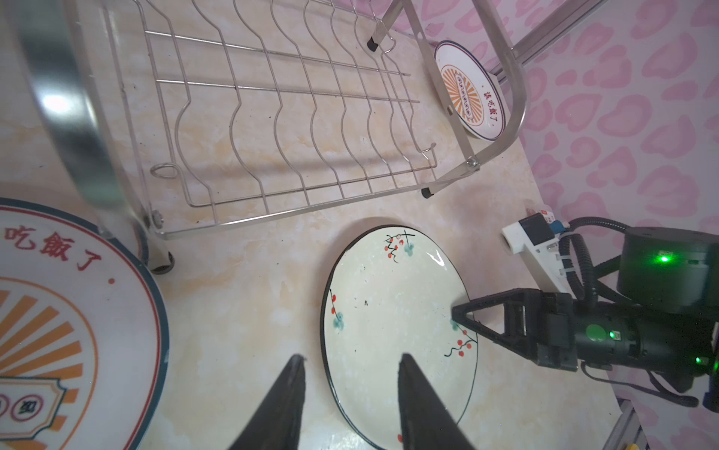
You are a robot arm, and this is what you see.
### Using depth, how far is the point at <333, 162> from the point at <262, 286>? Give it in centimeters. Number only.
14.8

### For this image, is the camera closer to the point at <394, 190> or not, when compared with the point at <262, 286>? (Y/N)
N

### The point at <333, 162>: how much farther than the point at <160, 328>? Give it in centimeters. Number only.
12.8

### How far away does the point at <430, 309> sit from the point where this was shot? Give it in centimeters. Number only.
29.5

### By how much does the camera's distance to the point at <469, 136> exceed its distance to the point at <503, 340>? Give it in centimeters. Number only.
19.9

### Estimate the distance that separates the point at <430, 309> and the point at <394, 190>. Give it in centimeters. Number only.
14.1

